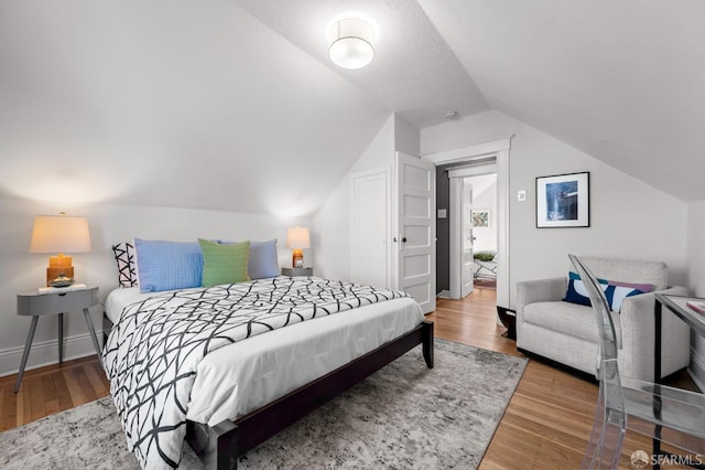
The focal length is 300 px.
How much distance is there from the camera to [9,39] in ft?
5.53

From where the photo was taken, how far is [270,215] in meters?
4.10

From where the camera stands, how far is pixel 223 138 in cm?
288

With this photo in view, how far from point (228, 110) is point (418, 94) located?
1912mm

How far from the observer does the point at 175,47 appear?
2.09 m

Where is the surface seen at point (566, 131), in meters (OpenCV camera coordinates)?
(1.90, -0.91, 2.65)

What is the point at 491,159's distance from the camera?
13.4 feet

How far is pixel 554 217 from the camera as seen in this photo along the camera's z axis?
10.2ft

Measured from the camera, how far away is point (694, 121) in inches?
54.1

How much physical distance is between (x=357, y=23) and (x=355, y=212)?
2316 millimetres

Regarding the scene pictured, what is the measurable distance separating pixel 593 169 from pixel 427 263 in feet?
6.57

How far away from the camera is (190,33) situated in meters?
2.07

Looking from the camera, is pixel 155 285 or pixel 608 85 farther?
pixel 155 285

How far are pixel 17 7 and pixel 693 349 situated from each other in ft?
15.8

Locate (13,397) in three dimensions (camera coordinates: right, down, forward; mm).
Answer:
(-2201, 1056, 1939)

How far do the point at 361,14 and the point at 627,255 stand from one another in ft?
10.1

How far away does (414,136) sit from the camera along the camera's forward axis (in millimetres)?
4078

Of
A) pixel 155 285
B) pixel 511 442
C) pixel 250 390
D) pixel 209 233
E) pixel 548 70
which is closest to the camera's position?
pixel 250 390

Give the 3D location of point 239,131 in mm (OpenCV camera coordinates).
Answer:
(-1102, -1005, 2912)

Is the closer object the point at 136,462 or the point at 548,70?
the point at 136,462

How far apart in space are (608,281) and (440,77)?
7.61ft

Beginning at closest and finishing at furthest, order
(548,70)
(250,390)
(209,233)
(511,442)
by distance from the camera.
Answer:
1. (250,390)
2. (511,442)
3. (548,70)
4. (209,233)

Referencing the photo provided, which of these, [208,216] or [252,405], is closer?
[252,405]
